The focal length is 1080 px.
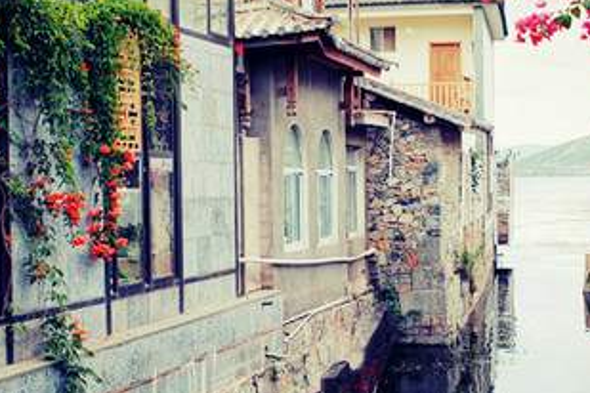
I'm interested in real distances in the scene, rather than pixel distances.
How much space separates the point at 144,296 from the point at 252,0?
667cm

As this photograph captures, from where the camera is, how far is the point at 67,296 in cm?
963

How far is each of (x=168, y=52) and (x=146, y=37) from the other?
457 mm

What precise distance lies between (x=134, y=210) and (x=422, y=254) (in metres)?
10.4

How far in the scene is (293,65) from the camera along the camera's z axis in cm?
1512

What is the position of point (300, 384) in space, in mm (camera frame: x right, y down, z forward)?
(82, 2714, 15460)

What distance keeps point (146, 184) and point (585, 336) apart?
49.5 feet

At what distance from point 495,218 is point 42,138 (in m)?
29.9

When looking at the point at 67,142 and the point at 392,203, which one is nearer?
the point at 67,142

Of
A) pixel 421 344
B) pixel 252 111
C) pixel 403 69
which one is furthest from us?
pixel 403 69

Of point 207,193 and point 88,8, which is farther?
point 207,193

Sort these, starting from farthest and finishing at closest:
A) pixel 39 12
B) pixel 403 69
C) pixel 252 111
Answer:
pixel 403 69
pixel 252 111
pixel 39 12

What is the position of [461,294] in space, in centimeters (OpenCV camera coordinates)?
(352, 208, 2272)

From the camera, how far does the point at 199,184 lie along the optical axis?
12783 millimetres

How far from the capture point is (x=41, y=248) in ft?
29.9

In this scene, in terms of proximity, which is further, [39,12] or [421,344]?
[421,344]

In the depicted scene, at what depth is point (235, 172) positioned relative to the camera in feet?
46.1

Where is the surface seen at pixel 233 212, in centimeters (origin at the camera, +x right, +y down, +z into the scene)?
(-78, 21, 1384)

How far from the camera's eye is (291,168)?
16248 mm

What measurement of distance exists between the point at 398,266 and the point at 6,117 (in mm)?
13021

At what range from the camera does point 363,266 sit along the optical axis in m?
20.2

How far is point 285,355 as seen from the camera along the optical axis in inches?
581

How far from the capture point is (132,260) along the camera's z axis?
11.2 metres
